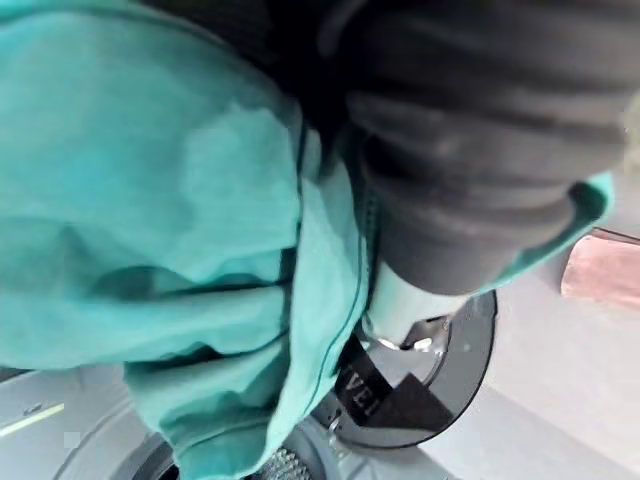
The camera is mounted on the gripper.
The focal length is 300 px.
### What depth does the camera see the spot at pixel 325,444 at?
About 0.47 metres.

### Estimate how far from the lens the spot at pixel 325,458 is.
About 0.47 metres.

### What depth does the camera see the spot at pixel 477,372 at?
About 0.37 metres.

### How much is the distance from the spot at pixel 477,372 to the spot at pixel 21,194?
About 0.43 metres.

### Determine whether the spot at pixel 278,89 is positioned at a distance of less than 0.13 metres from the camera.
Yes.

